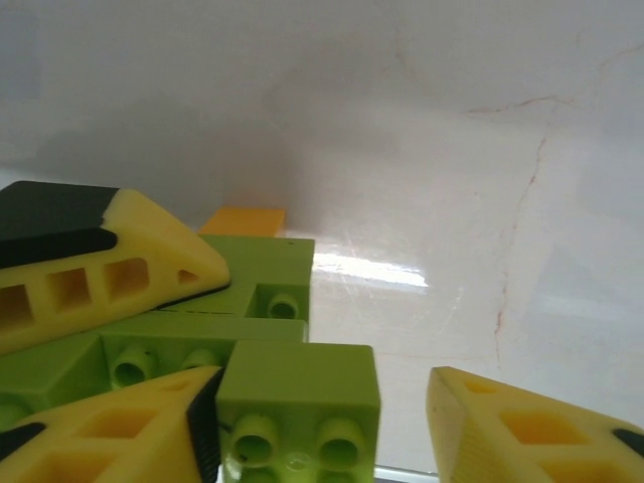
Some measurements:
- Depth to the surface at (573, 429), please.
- Maybe 64 millimeters.
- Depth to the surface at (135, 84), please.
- Maybe 170 millimeters.
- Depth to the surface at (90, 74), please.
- Maybe 169 millimeters.
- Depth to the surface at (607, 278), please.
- Maybe 196 millimeters.
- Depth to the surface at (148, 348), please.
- Maybe 93 millimeters.
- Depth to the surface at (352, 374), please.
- Maybe 78 millimeters.
